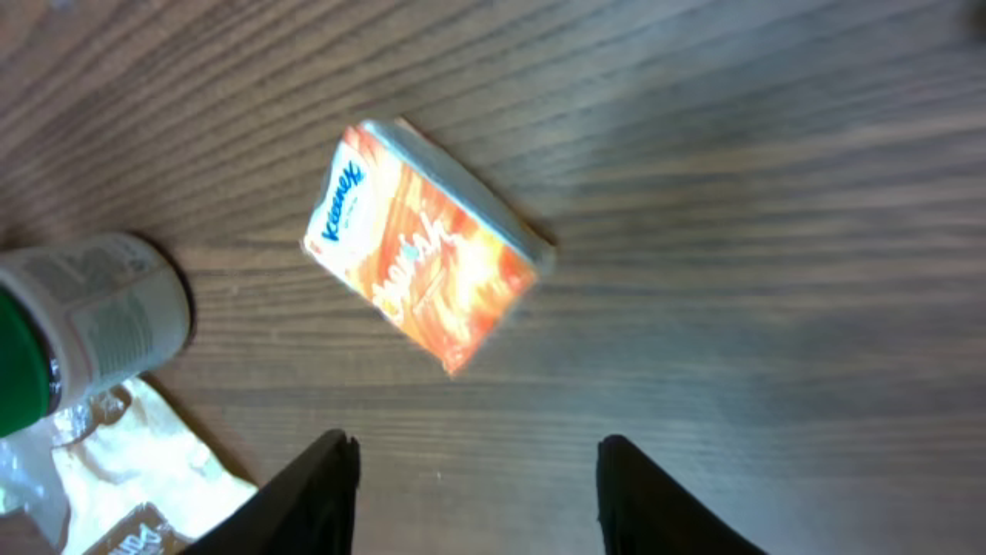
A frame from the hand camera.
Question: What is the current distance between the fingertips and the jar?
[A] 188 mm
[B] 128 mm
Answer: A

